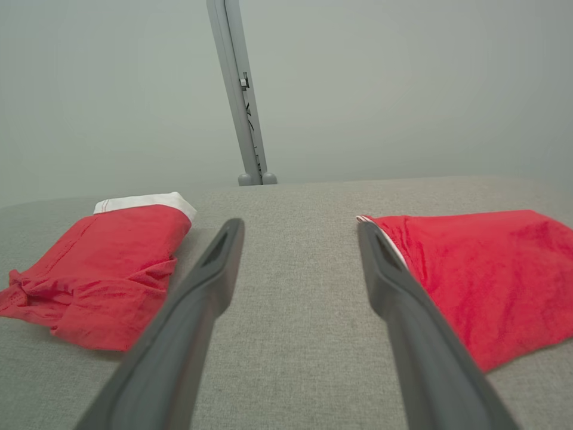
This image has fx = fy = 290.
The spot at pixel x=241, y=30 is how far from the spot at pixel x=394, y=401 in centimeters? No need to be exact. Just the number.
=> 69
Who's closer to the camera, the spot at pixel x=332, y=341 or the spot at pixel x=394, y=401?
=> spot at pixel x=394, y=401
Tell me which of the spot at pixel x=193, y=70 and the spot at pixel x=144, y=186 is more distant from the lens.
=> spot at pixel x=144, y=186
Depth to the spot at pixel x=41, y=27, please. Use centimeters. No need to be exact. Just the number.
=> 67
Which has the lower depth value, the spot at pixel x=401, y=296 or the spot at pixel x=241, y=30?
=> spot at pixel x=401, y=296
